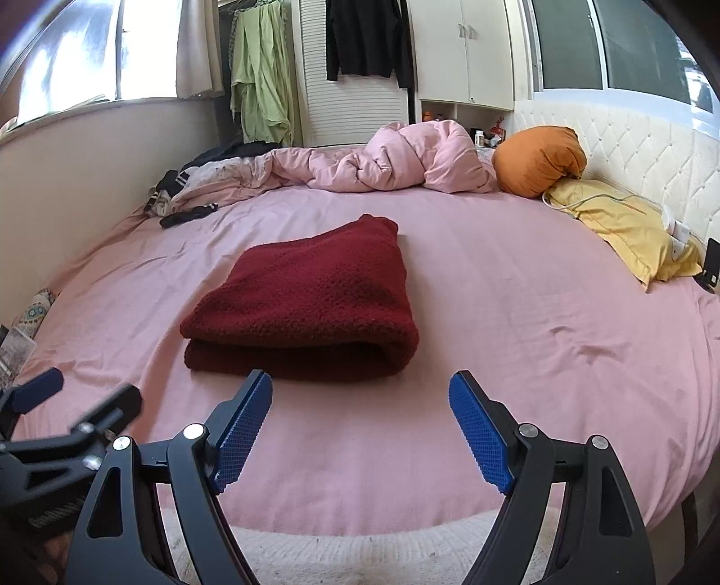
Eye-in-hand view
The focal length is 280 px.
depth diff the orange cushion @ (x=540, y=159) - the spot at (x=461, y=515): 0.505 m
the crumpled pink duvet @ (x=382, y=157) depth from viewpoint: 0.824 m
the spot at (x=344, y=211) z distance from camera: 0.696 m
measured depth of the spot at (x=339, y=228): 0.447 m
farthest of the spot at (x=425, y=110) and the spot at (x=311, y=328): the spot at (x=425, y=110)
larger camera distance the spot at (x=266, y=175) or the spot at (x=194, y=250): the spot at (x=266, y=175)
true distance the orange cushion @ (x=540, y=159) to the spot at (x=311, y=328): 0.881 m
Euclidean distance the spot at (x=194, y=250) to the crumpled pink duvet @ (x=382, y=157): 0.642 m
